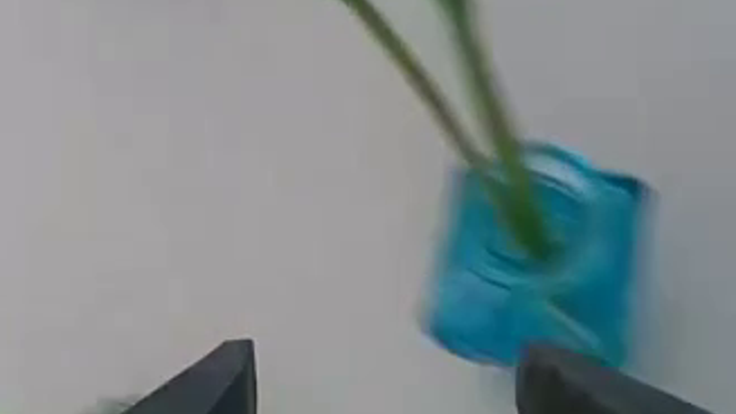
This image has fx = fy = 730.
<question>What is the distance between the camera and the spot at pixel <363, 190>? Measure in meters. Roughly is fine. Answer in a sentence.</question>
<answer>The camera sees the spot at pixel <363, 190> at a depth of 0.38 meters.</answer>
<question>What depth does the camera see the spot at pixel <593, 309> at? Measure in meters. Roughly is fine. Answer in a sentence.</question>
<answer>The spot at pixel <593, 309> appears at a camera distance of 0.23 meters.</answer>
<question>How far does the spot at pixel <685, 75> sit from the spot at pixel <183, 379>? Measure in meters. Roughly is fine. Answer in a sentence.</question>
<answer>The distance of the spot at pixel <183, 379> from the spot at pixel <685, 75> is about 0.33 meters.</answer>
